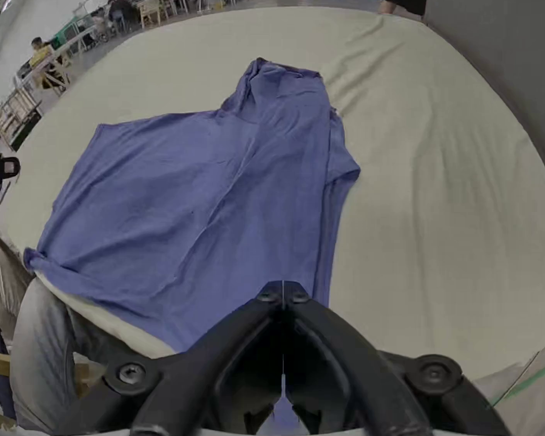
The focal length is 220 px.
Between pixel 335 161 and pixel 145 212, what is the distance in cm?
28.1

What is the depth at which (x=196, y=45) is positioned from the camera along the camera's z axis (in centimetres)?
60.6

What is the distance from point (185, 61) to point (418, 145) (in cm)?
68.7

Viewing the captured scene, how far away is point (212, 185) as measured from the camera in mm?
293

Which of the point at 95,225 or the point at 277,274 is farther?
the point at 95,225

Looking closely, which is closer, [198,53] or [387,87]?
[387,87]

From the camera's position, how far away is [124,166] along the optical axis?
0.34 m

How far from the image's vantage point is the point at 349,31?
546 millimetres

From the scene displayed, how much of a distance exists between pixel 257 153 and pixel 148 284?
0.23 metres

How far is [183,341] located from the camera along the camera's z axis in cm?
21.2

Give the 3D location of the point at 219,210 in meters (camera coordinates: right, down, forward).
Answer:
(-0.067, -0.008, 0.274)

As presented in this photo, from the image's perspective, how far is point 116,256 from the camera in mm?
262

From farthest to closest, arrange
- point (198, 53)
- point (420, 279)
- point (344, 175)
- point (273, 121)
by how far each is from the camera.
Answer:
point (198, 53)
point (273, 121)
point (344, 175)
point (420, 279)

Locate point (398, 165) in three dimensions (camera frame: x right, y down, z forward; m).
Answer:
(0.185, -0.073, 0.281)

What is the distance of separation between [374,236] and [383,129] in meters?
0.19

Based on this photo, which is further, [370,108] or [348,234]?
[370,108]

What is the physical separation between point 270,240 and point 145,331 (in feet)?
0.64

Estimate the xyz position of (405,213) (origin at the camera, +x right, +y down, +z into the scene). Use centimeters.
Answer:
(17.0, -0.1, 24.8)

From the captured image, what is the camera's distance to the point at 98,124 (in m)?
0.44

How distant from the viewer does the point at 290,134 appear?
0.31 m

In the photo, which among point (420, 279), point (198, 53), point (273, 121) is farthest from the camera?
point (198, 53)

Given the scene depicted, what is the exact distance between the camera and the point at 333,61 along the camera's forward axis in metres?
0.43

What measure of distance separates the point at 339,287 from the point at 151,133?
42.2cm
